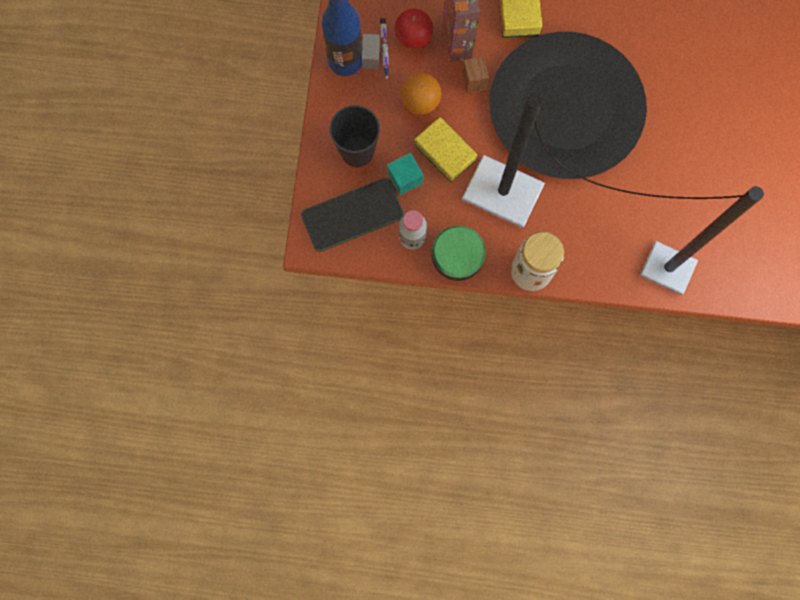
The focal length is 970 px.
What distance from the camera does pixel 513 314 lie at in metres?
2.192

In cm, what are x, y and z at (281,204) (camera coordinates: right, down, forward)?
(-27.5, -22.2, 224.3)

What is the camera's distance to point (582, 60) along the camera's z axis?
64.20 inches

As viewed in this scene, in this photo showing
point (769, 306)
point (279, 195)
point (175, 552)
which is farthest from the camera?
point (279, 195)

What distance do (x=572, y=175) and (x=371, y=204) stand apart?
13.08 inches

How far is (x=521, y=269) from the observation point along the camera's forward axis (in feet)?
4.829

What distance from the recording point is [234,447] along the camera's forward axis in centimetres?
213.0

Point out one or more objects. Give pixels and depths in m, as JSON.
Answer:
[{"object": "bottle", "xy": [412, 230], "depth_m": 1.483}, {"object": "block", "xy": [370, 51], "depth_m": 1.600}]

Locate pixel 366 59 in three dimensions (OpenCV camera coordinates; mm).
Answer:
(-55, -398, 1600)

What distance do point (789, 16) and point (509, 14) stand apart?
486 mm

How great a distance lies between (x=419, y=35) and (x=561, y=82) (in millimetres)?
252

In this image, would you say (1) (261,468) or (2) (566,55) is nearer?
(2) (566,55)

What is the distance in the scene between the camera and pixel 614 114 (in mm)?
1614

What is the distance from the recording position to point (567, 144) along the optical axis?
1.604 metres

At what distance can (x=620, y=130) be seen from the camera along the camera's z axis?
1.603 m

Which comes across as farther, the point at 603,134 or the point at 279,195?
the point at 279,195

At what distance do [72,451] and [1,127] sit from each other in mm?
787

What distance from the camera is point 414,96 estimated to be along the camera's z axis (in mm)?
1565
